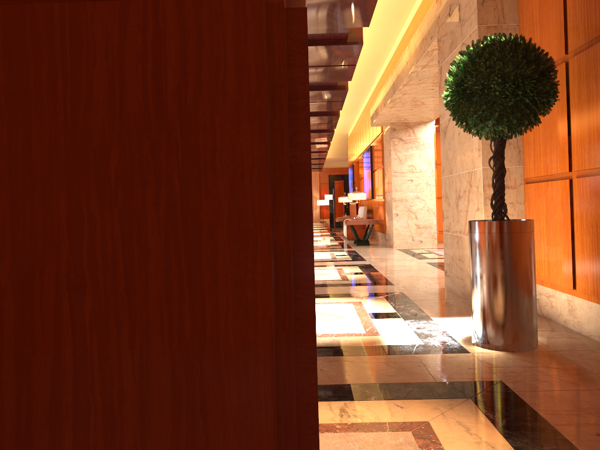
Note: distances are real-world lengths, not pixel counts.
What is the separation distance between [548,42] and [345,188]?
20560mm

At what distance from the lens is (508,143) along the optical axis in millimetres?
4337

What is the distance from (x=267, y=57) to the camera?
0.59 metres

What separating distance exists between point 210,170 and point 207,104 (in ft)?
0.24

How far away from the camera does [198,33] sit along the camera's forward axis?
570 millimetres

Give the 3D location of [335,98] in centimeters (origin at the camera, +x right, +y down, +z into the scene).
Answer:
(77, -229, 1122)

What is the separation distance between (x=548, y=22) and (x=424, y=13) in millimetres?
4214

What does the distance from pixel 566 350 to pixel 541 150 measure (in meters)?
1.54

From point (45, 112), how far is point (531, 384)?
2.61 metres

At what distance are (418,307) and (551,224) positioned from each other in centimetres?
132

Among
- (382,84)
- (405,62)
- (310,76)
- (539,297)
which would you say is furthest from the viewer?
(382,84)

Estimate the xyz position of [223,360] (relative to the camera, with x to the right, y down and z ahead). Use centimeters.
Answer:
(-8, 17, 57)

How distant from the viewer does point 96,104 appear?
0.57m

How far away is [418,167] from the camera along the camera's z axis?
11276mm

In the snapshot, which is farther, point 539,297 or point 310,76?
point 310,76

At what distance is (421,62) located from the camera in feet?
21.9

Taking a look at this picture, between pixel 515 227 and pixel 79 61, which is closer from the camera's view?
pixel 79 61

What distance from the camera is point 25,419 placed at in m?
0.57

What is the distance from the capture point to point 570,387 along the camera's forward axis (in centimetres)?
248

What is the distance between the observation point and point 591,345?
319 centimetres

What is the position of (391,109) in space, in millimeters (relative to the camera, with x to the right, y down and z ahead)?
(1729, -1791, 9791)

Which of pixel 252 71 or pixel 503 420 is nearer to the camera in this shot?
pixel 252 71

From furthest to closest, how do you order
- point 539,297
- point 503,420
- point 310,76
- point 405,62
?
point 310,76
point 405,62
point 539,297
point 503,420
